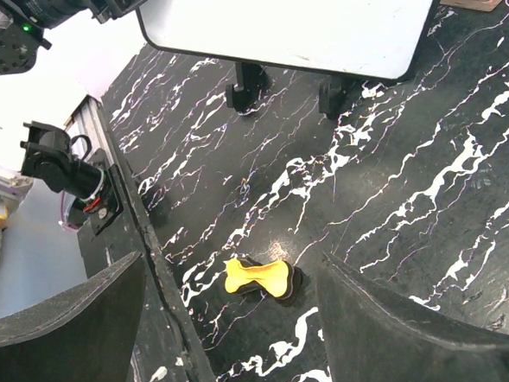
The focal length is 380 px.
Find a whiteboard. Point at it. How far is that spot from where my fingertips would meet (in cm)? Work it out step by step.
Where the fingertips would meet: pixel (214, 255), depth ≈ 14.9 cm
Whiteboard: pixel (346, 36), depth ≈ 34.7 cm
Forward = object depth − fingertip depth = 34.7 − 14.9 = 19.8 cm
Right of the fingertips ≈ 11.3 cm
Down from the fingertips ≈ -18.0 cm
Straight-line distance = √(forward² + right² + down²) = √(19.8² + 11.3² + (-18.0)²) = 29.0 cm
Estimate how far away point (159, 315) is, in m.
0.47
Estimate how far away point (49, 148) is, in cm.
56.7
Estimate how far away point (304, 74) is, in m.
0.47
